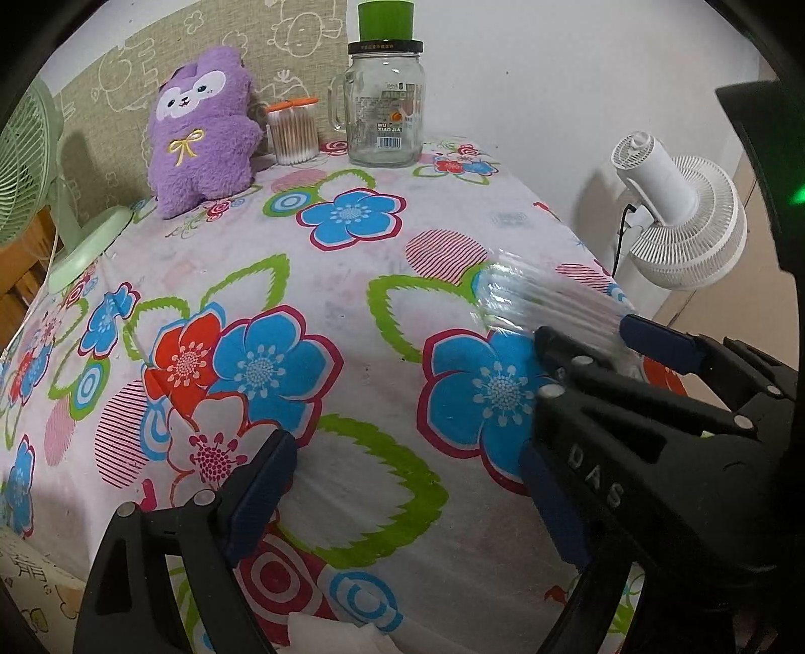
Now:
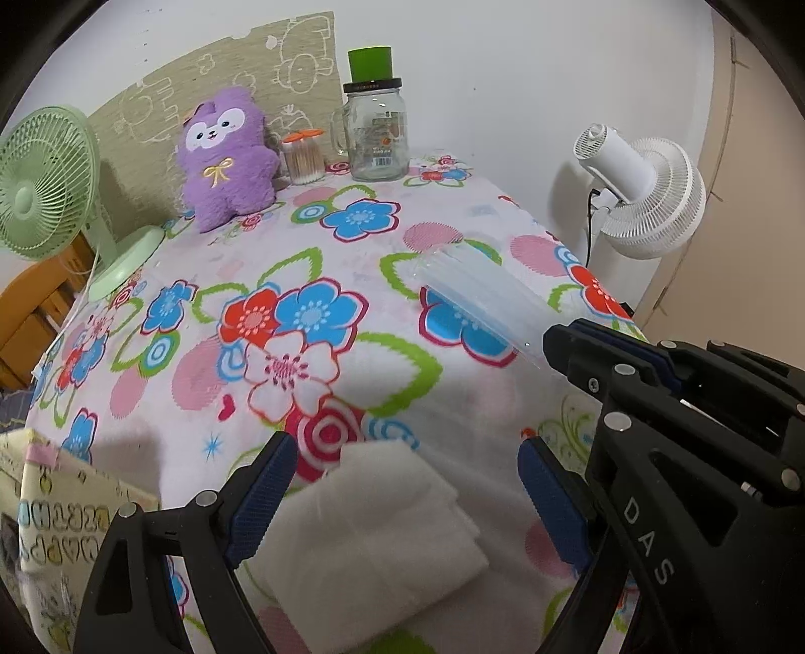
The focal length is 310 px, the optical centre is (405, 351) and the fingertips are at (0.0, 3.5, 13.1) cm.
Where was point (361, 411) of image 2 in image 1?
[318, 561]
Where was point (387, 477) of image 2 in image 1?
out of view
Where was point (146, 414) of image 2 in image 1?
[73, 471]
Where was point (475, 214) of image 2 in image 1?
[503, 224]
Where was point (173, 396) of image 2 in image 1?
[96, 457]
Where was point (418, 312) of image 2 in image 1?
[418, 387]
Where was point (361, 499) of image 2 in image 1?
out of view
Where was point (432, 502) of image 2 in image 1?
out of view
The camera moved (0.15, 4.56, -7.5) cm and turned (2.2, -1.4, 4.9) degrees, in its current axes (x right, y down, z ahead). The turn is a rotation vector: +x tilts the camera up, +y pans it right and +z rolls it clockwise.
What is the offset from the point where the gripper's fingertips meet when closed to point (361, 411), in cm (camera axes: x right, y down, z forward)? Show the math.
In image 1: (318, 561)
Lens distortion: too large to triangulate
Depth ≈ 16.3 cm
Right of the camera = (x - centre x) · depth / focal length = (361 - 405) · 16.3 / 310 = -2.3 cm
Down from the camera = (y - centre y) · depth / focal length = (411 - 351) · 16.3 / 310 = 3.2 cm
From the fingertips = (right, down, depth) - fingertips = (-2.3, 3.2, 16.3) - (0.0, 3.5, 13.1) = (-2.3, -0.3, 3.2) cm
Would the fingertips close on that exact spot? no
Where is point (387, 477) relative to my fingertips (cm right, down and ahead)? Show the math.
In image 1: out of view, so can't triangulate
Depth ≈ 11.7 cm
Right of the camera ≈ -0.7 cm
Down from the camera ≈ 5.0 cm
From the fingertips = (right, down, depth) - fingertips = (-0.7, 5.0, 11.7) - (0.0, 3.5, 13.1) = (-0.7, 1.5, -1.4) cm
Would the fingertips close on that exact spot? maybe
